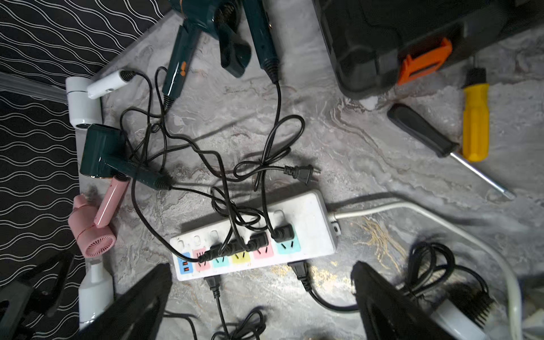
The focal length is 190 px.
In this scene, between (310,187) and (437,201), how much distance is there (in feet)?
0.48

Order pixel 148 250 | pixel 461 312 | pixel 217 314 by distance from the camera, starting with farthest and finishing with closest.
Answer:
1. pixel 148 250
2. pixel 217 314
3. pixel 461 312

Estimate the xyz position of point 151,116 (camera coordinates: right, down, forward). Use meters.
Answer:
(-0.258, -0.108, 0.439)

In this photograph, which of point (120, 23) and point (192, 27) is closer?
point (192, 27)

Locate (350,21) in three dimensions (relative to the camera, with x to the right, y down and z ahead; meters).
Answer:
(0.089, -0.138, 0.193)

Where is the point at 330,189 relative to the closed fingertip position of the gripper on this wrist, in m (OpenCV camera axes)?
(0.095, -0.020, 0.176)

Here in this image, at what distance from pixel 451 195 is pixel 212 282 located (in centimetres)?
36.3

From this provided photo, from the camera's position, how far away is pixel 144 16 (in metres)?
0.46

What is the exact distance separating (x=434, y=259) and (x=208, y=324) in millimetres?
377

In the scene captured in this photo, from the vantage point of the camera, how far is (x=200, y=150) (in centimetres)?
37.6

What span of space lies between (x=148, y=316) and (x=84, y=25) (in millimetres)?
656

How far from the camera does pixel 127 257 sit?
0.47 metres

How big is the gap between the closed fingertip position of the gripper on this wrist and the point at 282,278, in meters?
0.24

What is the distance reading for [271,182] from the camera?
313 mm

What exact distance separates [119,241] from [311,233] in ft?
1.66

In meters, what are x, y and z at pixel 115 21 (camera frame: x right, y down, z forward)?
(-0.360, -0.330, 0.462)

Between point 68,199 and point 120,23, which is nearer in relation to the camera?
point 120,23

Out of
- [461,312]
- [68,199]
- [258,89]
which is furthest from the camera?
[68,199]

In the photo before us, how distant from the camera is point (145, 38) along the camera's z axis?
1.534ft

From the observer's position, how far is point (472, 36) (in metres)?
0.16

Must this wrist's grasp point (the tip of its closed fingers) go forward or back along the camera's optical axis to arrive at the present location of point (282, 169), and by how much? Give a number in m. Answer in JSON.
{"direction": "forward", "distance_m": 0.173}

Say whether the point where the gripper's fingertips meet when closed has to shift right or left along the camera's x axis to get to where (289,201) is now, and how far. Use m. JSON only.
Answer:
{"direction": "right", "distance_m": 0.036}

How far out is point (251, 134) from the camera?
1.082ft

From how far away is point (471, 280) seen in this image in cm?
20.6

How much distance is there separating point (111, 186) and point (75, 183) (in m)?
0.32

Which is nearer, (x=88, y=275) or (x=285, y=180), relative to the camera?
(x=285, y=180)

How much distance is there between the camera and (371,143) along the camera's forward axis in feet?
0.82
